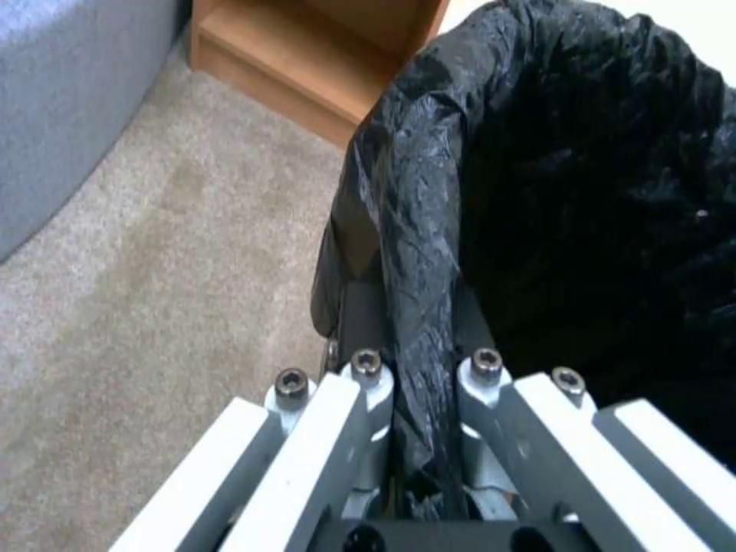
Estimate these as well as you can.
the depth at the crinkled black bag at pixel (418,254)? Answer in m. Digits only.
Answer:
0.096
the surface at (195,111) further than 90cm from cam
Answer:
No
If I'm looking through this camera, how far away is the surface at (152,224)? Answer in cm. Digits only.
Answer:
48.9
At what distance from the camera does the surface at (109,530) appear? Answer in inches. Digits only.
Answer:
12.6
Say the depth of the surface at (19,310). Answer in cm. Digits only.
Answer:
37.6
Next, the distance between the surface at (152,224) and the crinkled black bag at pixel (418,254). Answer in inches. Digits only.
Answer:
19.4
